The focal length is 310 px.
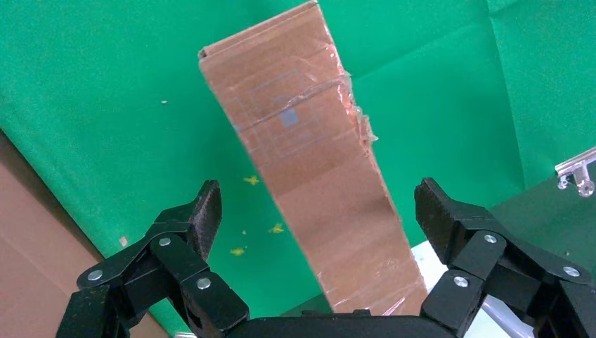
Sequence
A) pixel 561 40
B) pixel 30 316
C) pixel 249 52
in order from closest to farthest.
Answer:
pixel 249 52 < pixel 30 316 < pixel 561 40

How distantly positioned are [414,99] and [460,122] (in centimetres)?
8.1

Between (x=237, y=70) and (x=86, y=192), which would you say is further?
(x=86, y=192)

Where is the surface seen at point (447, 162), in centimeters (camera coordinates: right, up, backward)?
(21.5, 1.5, -44.0)

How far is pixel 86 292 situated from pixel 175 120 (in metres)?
0.298

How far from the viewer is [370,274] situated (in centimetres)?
16.0

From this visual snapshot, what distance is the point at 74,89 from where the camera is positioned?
0.326m

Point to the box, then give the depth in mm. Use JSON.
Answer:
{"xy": [309, 148], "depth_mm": 135}

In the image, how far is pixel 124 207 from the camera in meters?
0.375

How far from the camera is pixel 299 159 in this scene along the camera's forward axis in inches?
5.34

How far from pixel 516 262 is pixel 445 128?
35.8cm

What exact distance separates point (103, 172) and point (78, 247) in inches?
3.92

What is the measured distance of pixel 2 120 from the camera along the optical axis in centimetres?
32.4

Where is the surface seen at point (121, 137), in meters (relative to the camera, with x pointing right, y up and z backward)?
(-0.204, 0.040, -0.350)

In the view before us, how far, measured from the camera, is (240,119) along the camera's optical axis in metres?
0.127

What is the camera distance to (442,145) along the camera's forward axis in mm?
430

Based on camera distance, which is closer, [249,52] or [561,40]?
[249,52]

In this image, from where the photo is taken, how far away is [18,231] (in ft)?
1.044
